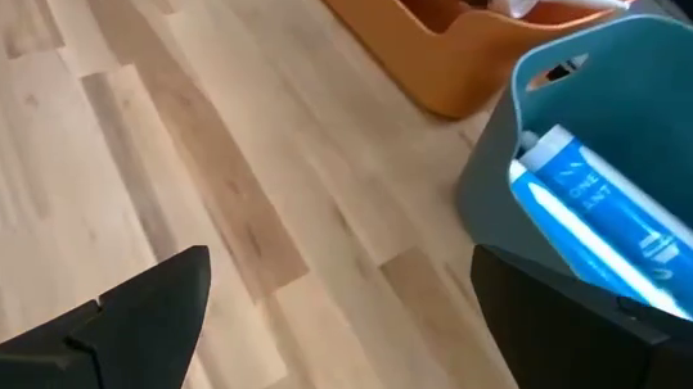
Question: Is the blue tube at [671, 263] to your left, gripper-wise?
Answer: no

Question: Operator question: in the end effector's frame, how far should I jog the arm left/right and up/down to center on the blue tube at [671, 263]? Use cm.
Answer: right 24 and down 9

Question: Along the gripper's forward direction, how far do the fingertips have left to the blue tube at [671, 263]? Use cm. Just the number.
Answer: 15

